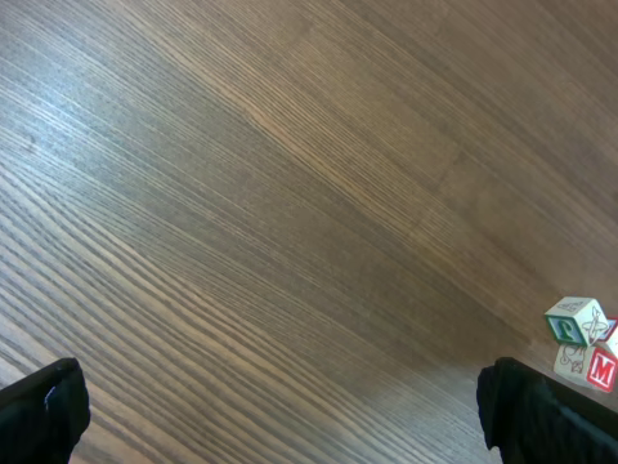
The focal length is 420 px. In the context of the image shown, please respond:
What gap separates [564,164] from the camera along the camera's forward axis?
1.325 feet

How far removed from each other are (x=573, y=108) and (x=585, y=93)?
0.024 meters

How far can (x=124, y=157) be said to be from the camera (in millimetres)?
274

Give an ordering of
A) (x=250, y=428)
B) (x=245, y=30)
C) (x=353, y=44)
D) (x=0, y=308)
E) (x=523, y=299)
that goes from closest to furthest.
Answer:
(x=0, y=308), (x=250, y=428), (x=245, y=30), (x=353, y=44), (x=523, y=299)

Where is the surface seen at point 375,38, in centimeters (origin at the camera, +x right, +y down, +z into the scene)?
(5.5, -16.1, 34.9)

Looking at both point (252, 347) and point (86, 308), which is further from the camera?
point (252, 347)

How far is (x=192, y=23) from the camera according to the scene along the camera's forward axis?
11.75 inches

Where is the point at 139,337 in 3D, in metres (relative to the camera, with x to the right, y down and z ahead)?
(-0.111, 0.069, 0.267)

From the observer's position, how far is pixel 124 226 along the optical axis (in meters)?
0.270

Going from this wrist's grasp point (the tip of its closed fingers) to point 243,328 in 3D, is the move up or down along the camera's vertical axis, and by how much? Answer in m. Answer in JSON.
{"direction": "down", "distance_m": 0.033}

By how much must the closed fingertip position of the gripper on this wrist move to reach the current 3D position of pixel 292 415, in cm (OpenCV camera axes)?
(-0.6, 9.6, 20.1)

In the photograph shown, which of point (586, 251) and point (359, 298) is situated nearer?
point (359, 298)

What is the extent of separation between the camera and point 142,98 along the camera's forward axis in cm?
28.1

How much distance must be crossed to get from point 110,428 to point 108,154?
6.96 inches

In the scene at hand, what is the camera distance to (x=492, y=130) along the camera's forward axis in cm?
38.0

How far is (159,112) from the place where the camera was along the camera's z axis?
284 mm

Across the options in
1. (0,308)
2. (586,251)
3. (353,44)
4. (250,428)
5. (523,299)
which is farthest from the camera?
(586,251)

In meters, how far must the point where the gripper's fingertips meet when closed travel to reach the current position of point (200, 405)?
0.210

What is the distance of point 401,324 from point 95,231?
0.232 meters

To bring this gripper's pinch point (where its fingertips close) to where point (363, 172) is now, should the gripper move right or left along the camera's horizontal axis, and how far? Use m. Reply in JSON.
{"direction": "right", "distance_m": 0.048}

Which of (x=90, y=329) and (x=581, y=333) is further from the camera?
(x=581, y=333)

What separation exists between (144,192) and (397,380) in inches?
9.18

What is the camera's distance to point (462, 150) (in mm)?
367

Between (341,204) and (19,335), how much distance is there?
0.761 feet

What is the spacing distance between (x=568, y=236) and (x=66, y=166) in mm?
422

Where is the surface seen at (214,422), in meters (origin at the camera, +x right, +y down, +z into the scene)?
(-0.064, 0.128, 0.278)

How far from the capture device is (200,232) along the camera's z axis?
28.6 centimetres
